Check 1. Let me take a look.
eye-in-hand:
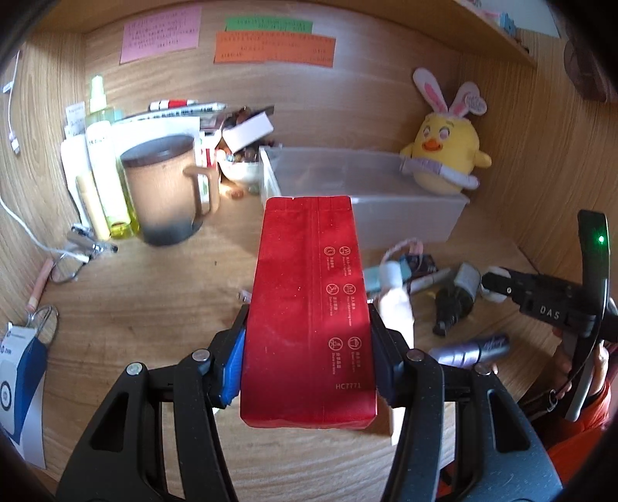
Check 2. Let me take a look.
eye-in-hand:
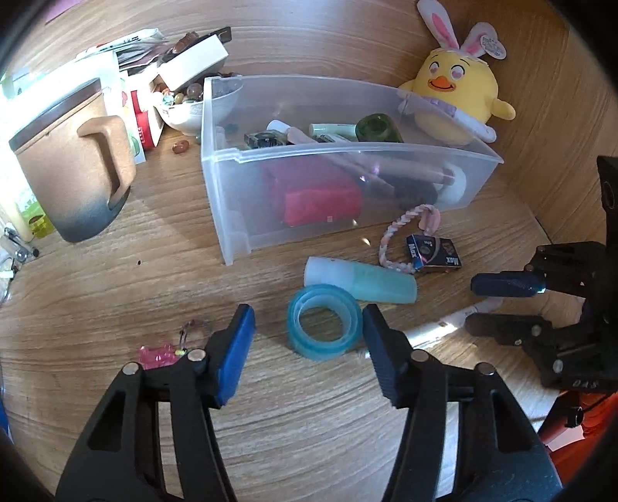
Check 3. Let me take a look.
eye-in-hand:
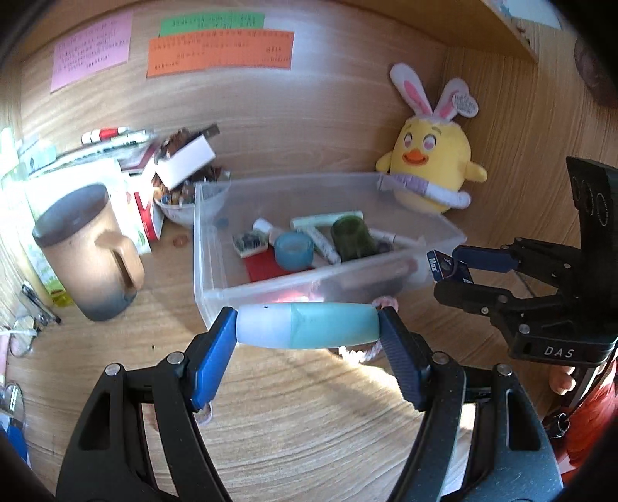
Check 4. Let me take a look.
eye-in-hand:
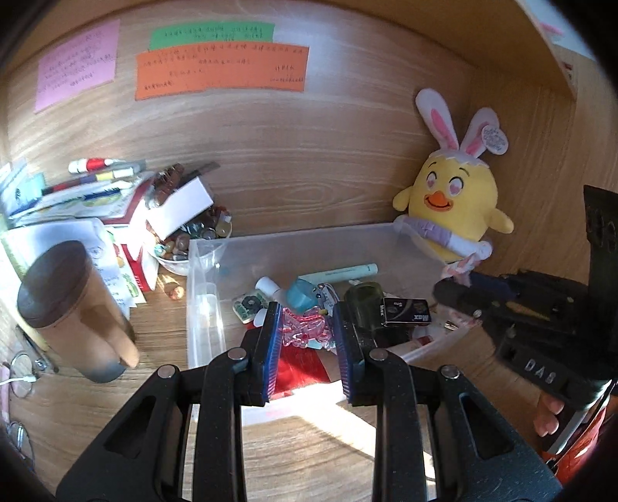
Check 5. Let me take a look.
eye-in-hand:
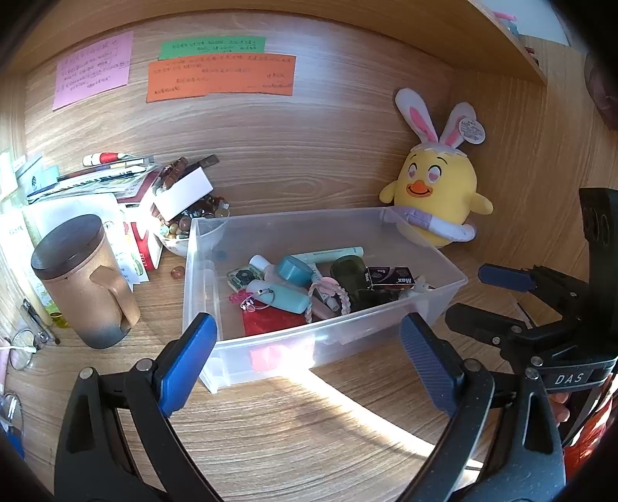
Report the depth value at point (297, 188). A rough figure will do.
Close to 38 centimetres.
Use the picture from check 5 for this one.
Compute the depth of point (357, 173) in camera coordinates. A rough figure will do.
Depth: 40 centimetres.
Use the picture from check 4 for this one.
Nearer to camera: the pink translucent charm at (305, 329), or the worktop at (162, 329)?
That's the pink translucent charm.
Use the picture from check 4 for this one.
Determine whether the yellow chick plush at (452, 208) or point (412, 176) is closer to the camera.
The yellow chick plush at (452, 208), by the look of it.
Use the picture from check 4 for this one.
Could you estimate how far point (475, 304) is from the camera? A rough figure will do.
12 centimetres or so.
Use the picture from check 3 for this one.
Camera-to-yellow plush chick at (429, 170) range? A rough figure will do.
Estimated at 32 centimetres.
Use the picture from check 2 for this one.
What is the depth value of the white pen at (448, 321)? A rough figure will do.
Around 13 centimetres.
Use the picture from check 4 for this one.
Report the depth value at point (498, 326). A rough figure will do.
About 10 centimetres from the camera.
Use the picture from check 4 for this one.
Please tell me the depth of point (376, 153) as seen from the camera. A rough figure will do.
34 centimetres from the camera.
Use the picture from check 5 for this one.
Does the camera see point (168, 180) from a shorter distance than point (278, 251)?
yes
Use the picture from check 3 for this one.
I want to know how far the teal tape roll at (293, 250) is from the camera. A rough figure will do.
About 23 centimetres from the camera.
